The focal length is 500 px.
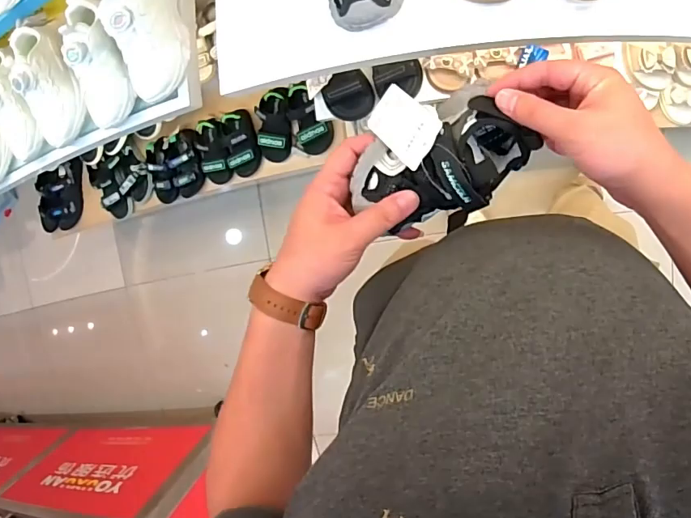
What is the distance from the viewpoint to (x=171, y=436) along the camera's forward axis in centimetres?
154.7

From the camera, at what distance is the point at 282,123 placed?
44.60 inches

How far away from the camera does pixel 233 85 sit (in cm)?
55.0

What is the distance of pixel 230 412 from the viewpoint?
397 millimetres

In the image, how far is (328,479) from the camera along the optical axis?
0.234 m

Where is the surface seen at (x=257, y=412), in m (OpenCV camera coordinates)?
(-0.076, 0.120, 0.387)

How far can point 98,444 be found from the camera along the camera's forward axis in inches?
60.17

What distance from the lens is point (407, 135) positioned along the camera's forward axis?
370mm

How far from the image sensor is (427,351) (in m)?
0.279

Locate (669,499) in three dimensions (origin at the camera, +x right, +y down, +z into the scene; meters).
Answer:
(0.119, 0.093, 0.144)

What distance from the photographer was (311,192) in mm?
408

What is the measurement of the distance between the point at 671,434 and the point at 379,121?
321 millimetres

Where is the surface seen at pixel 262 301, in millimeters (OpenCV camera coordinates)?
(-68, 33, 403)
